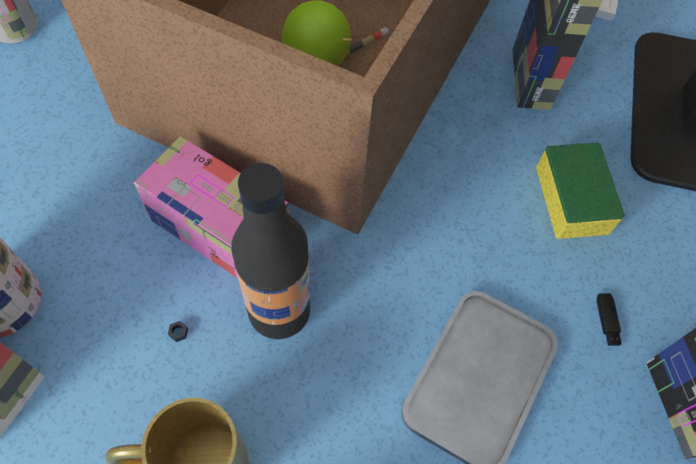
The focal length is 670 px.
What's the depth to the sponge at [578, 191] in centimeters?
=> 67.8 centimeters
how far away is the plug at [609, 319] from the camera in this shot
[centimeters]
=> 64.9 centimeters
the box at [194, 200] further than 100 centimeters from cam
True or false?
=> false
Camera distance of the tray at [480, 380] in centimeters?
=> 62.1 centimeters
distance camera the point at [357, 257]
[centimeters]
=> 67.9 centimeters
